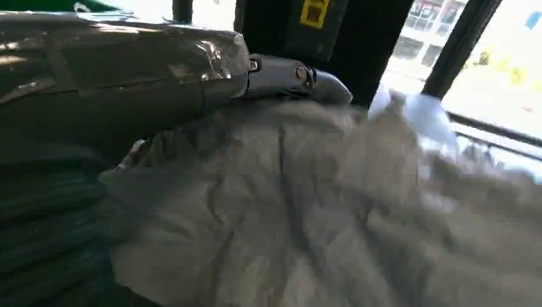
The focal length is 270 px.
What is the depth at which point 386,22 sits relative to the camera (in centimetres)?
29.1

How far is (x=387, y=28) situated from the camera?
295 mm

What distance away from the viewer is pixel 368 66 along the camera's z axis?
1.042 ft
